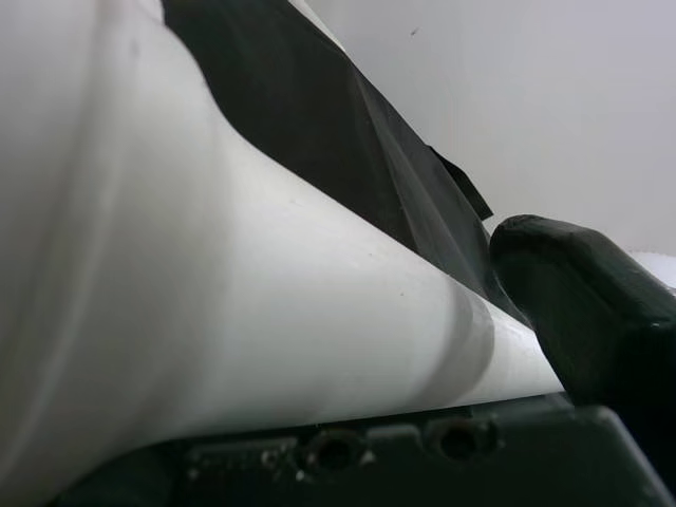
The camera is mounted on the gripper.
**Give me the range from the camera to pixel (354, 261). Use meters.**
0.070 m or so.

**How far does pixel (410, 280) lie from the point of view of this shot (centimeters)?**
About 8.0 cm.

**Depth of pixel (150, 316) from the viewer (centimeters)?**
It's 6.2 cm away.

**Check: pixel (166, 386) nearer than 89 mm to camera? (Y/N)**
Y

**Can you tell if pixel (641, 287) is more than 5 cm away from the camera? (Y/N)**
Y

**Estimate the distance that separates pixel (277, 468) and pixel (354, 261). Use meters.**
0.033 m

